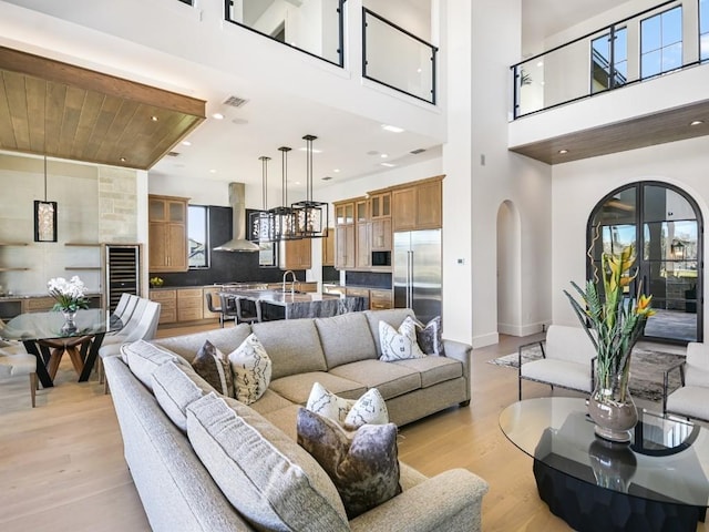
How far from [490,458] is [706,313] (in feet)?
18.4

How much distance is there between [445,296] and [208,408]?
5.33m

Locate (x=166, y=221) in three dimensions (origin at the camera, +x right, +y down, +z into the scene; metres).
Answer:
(-3.88, -0.93, 8.08)

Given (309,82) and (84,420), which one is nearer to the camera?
(84,420)

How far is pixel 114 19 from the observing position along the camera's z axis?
3.32m

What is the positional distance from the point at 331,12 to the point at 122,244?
5.10m

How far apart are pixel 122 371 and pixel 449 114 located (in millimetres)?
5797

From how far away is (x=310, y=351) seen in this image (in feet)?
10.6

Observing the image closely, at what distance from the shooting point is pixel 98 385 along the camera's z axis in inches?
169

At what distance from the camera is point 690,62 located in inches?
205

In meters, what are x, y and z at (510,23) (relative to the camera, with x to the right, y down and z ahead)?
(2.66, -4.14, 6.69)

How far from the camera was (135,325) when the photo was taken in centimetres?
467

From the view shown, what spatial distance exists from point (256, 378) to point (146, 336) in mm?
2313

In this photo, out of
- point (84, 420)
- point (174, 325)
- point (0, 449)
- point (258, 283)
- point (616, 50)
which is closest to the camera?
point (0, 449)

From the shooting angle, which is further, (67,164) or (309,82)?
(67,164)

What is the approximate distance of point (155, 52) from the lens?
3.54 m

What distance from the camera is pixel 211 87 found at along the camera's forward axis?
163 inches

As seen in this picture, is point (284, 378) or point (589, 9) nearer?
point (284, 378)

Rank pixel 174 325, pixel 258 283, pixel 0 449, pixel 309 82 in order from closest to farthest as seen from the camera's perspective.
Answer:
pixel 0 449 < pixel 309 82 < pixel 174 325 < pixel 258 283

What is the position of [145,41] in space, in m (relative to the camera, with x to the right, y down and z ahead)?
(-1.84, -1.98, 3.45)

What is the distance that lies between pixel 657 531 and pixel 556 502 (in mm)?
435

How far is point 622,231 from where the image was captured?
22.5ft

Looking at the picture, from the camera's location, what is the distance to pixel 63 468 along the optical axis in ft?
8.55
